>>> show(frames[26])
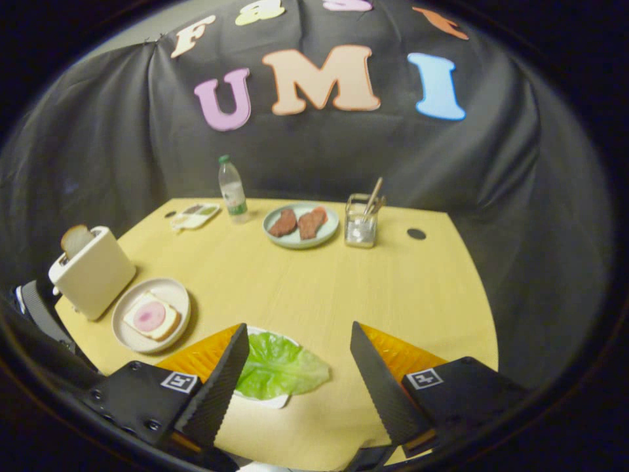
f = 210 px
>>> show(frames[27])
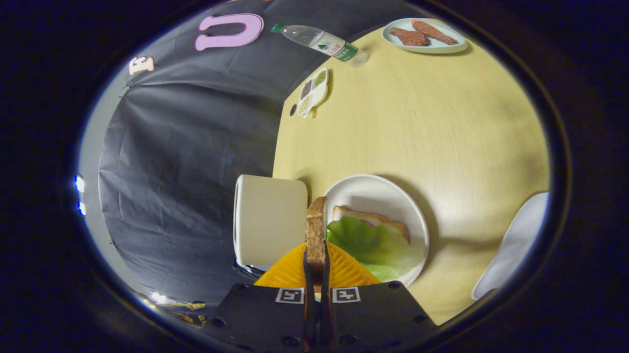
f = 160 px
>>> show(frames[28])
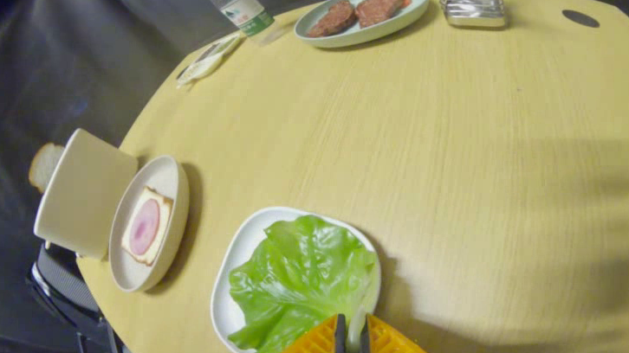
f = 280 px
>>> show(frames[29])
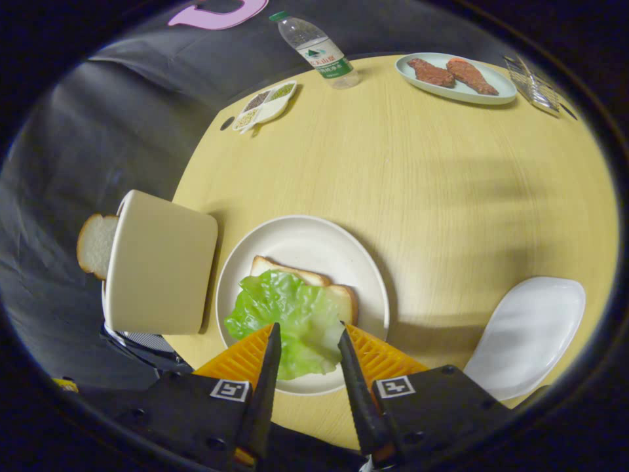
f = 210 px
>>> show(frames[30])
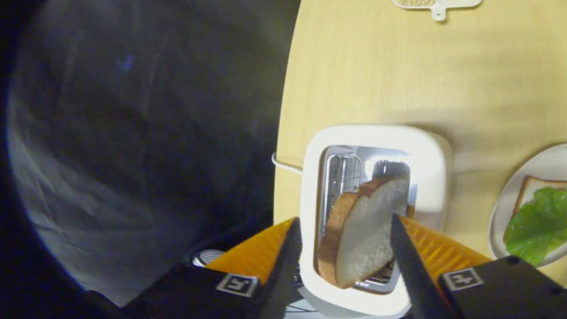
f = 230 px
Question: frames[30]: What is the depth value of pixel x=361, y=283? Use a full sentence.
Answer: The distance between the lens and pixel x=361, y=283 is 18.5 cm.

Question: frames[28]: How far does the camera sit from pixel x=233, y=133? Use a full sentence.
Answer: The camera sees pixel x=233, y=133 at a depth of 37.0 cm.

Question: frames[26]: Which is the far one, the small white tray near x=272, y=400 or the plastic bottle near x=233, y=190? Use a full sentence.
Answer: Seen from the camera, of the small white tray near x=272, y=400 and the plastic bottle near x=233, y=190 the further one is the plastic bottle.

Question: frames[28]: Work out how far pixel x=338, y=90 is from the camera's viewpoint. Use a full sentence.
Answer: The camera sees pixel x=338, y=90 at a depth of 31.2 cm.

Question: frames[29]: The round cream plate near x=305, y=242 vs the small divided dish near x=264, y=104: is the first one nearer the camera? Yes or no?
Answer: yes

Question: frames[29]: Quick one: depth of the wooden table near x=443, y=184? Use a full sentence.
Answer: The wooden table near x=443, y=184 has a depth from the camera of 18.4 cm.

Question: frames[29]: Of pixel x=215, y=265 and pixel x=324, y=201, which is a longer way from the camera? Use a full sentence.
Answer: Of pixel x=215, y=265 and pixel x=324, y=201, the more remote from the camera is pixel x=215, y=265.

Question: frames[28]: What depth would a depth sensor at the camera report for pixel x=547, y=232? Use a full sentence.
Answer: From where the picture was taken, pixel x=547, y=232 is about 14.5 cm away.

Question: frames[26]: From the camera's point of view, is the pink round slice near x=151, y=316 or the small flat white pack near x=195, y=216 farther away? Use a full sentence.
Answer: When the small flat white pack near x=195, y=216 and the pink round slice near x=151, y=316 are compared by camera distance, the farther is the small flat white pack.

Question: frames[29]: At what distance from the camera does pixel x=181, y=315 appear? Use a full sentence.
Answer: The camera is separated from pixel x=181, y=315 by 26.5 cm.

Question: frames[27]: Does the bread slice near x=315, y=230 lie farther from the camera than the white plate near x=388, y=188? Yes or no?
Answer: no

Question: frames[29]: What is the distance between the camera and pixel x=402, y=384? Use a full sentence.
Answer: Pixel x=402, y=384 appears at a camera distance of 6.1 cm.

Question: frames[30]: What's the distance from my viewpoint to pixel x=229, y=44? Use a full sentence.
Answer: By my estimate, pixel x=229, y=44 is 52.3 cm from the camera.

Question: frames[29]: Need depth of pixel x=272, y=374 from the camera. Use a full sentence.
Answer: The range from the camera to pixel x=272, y=374 is 8.5 cm.

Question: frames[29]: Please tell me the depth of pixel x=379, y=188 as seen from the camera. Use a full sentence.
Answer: From the lens, pixel x=379, y=188 is about 21.7 cm away.

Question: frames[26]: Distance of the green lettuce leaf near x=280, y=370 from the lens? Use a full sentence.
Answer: The estimated depth of the green lettuce leaf near x=280, y=370 from the camera is 25.2 cm.

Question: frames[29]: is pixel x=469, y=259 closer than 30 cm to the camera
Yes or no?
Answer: yes

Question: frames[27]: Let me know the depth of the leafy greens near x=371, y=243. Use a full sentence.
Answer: The distance between the lens and the leafy greens near x=371, y=243 is 18.6 cm.

